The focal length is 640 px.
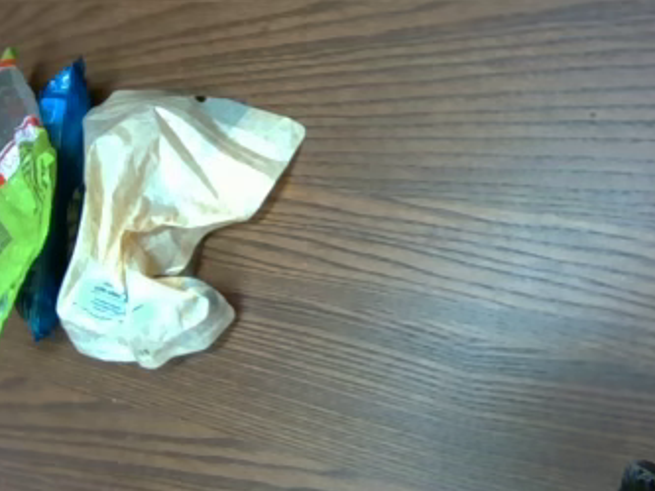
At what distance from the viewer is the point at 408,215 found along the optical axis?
375 millimetres

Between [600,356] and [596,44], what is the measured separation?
0.547ft

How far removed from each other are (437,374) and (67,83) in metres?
0.302

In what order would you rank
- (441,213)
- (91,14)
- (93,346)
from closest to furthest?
(441,213) → (93,346) → (91,14)

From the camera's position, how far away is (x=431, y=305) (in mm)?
365

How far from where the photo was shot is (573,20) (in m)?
0.356

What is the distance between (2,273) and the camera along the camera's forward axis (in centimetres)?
39.1

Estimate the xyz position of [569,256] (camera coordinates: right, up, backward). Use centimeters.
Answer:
(12.8, -0.6, -34.3)

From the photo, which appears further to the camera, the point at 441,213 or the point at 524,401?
the point at 441,213

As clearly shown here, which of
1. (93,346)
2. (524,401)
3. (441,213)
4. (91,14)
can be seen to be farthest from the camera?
(91,14)

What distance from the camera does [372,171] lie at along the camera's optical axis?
1.264 feet

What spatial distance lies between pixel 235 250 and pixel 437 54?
0.172 metres

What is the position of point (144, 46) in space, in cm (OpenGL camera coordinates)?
(-13.1, 14.2, -45.3)

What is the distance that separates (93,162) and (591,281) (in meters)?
0.289

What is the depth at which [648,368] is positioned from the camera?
325mm

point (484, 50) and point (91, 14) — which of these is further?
point (91, 14)

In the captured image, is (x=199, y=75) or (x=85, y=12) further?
(x=85, y=12)

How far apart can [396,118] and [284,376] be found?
0.170 meters

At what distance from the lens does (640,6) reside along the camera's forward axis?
0.345m

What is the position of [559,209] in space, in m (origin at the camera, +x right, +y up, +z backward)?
(0.124, 0.019, -0.348)

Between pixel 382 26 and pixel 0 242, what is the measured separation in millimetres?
273

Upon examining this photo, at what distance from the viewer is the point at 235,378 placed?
0.401 metres

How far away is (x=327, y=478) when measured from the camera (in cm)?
37.5
